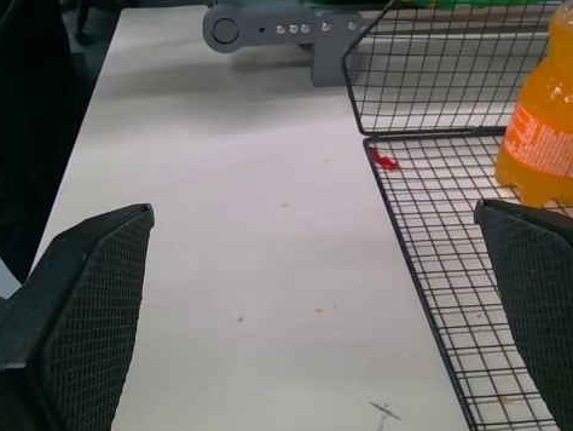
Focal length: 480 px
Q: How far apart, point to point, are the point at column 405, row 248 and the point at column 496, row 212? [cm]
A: Roughly 20.1 centimeters.
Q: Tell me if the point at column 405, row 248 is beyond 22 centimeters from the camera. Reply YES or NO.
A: YES.
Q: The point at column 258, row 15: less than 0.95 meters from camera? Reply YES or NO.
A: YES.
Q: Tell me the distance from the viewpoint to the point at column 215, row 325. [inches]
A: Roughly 9.9 inches.
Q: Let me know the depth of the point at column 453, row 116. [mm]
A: Roughly 413 millimeters.
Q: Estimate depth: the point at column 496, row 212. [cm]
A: Roughly 9.7 centimeters.
